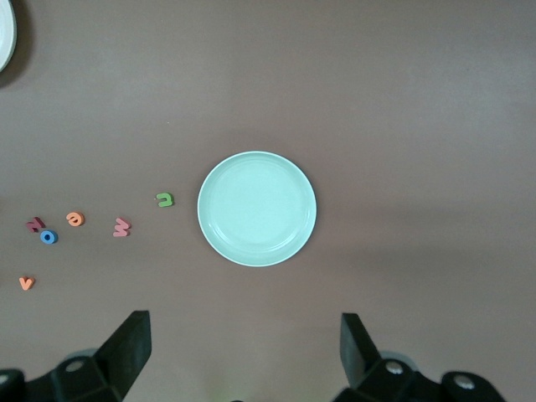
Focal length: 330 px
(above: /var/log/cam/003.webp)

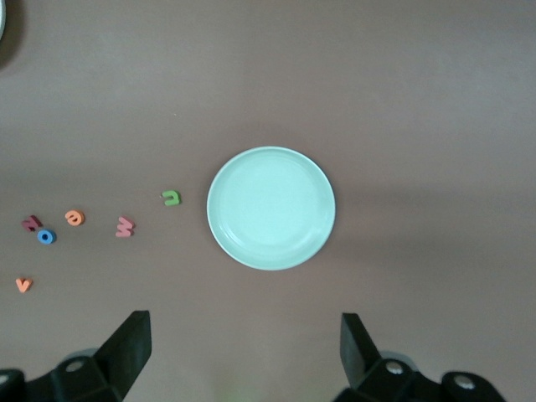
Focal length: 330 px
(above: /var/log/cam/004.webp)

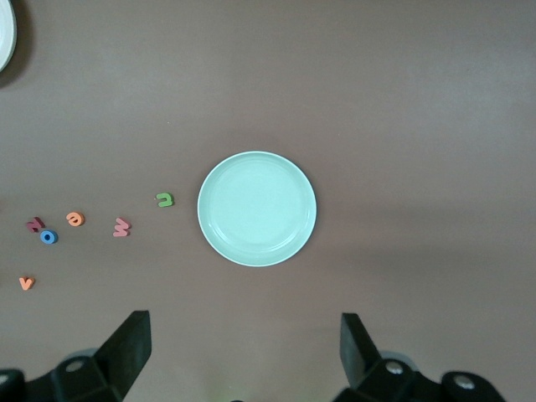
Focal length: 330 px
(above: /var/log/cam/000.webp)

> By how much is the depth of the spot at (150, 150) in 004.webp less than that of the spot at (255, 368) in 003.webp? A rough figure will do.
127 millimeters
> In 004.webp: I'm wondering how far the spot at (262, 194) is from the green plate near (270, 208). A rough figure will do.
25 millimeters
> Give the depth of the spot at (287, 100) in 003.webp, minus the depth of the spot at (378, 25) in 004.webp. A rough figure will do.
69 millimeters
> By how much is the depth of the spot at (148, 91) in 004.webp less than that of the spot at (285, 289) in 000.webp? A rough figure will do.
111 millimeters
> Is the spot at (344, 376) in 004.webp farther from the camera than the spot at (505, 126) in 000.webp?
Yes
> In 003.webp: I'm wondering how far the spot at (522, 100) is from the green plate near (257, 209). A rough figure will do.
464 millimeters
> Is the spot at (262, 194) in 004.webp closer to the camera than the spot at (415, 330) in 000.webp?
Yes
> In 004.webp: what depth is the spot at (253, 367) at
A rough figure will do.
605 millimeters
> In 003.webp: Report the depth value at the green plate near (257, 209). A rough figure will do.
560 millimeters
